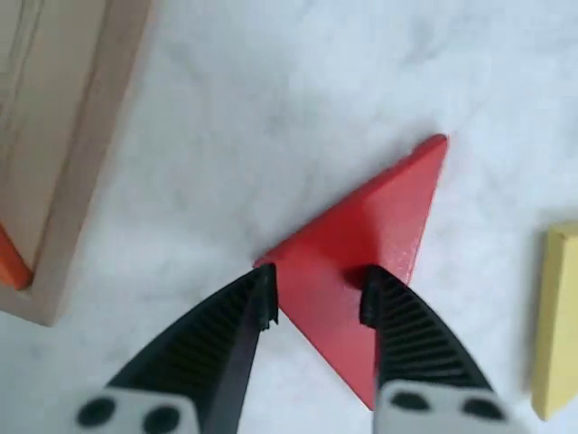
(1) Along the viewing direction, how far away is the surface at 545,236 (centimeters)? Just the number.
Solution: 13.2
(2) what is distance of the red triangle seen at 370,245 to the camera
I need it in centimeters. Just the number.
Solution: 13.4
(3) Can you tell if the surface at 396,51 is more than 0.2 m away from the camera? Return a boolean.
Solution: false
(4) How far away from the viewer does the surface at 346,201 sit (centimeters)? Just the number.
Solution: 13.0
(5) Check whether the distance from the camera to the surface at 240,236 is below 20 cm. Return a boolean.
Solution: true
